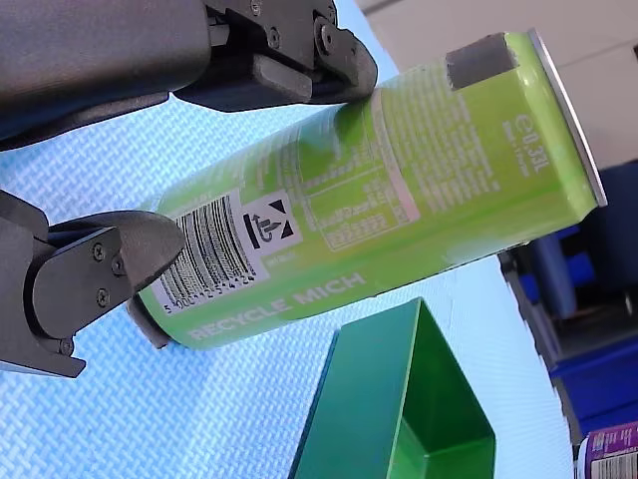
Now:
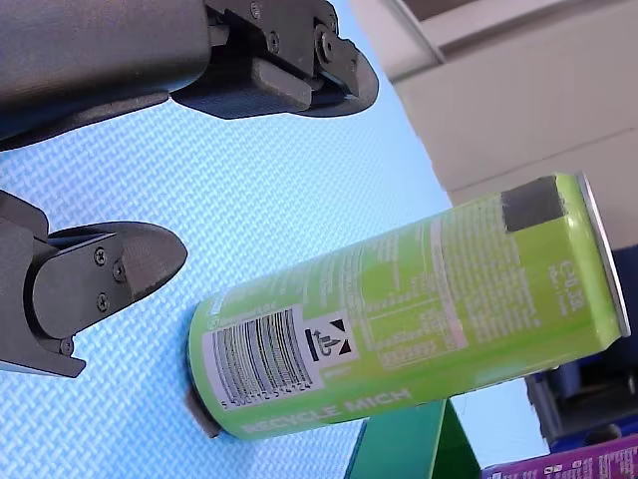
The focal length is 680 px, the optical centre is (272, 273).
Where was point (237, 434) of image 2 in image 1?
[188, 344]
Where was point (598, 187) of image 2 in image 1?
[580, 107]
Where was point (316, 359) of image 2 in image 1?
[257, 247]
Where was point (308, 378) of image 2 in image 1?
[251, 269]
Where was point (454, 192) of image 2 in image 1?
hidden
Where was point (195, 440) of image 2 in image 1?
[140, 351]
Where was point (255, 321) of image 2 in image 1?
[192, 213]
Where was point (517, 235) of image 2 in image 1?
[465, 91]
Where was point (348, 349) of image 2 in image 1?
[290, 232]
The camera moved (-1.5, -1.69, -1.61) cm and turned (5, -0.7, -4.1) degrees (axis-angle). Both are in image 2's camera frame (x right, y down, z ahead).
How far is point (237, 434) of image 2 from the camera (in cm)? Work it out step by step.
Match in image 1: (188, 344)
Lens distortion: small
Corrected for the turn = (188, 344) rotated by (-5, 0.7, 4.1) degrees = (188, 398)
Shift in x = 188 − 237 = -49 px
Pixels from centre = 188 − 272 = -84 px
Depth = (focal length × move right − pixels from centre × move ahead) / shift = (680 × (-1.5) − (-84) × (-1.61)) / (-49) = (-1020 − 135.24) / (-49) = -1155.24 / (-49) = 23.6 cm
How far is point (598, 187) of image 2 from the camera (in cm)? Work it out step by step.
Match in image 1: (580, 107)
Lens distortion: too large to triangulate
Depth by eye ≈ 224.3 cm
